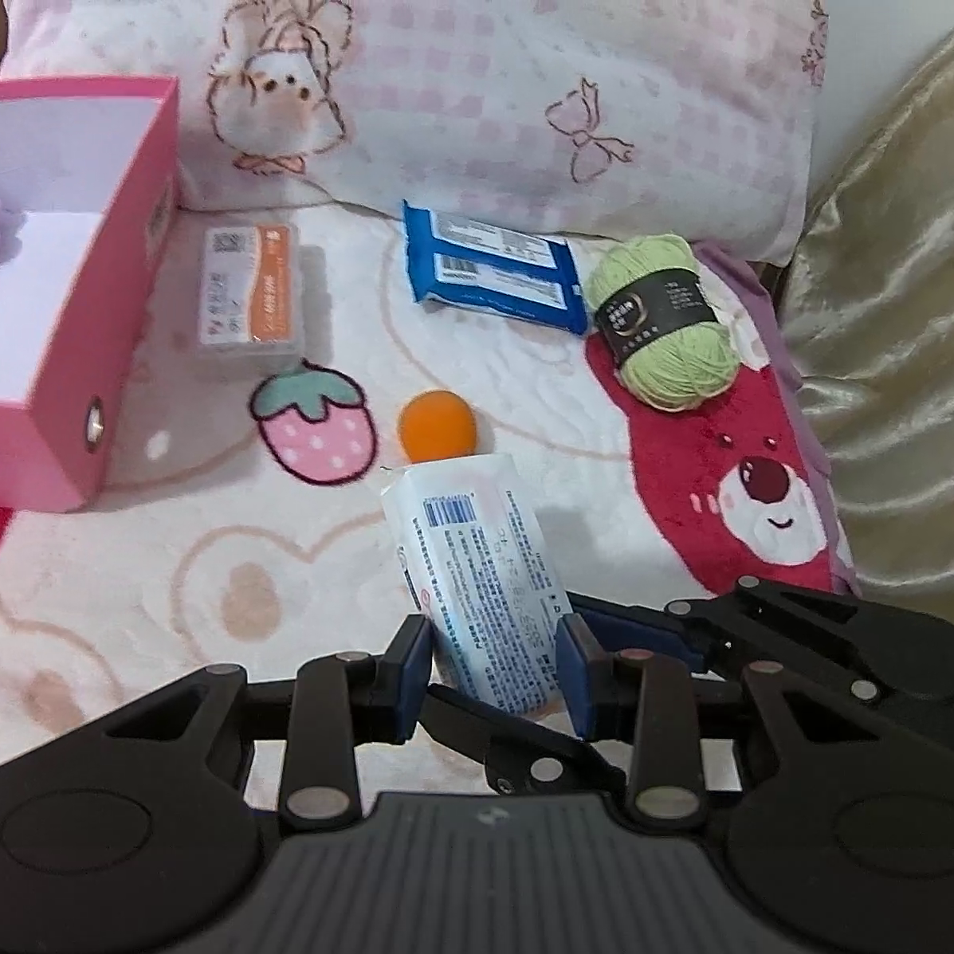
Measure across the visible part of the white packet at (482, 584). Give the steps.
Actual size ≈ 4.2 cm
Endpoints: (420, 608), (552, 559)
Size in pixels = √((552 − 420)² + (608 − 559)²) = 141 px
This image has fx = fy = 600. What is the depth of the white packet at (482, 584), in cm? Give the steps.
Depth = focal length × actual size ÷ size in pixels = 600 × 4.2 ÷ 141 = 17.9 cm
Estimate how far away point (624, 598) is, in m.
0.318
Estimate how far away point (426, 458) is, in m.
0.291
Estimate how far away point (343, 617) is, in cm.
26.4
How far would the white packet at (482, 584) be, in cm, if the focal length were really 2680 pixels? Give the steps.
Depth = focal length × actual size ÷ size in pixels = 2680 × 4.2 ÷ 141 = 79.8 cm
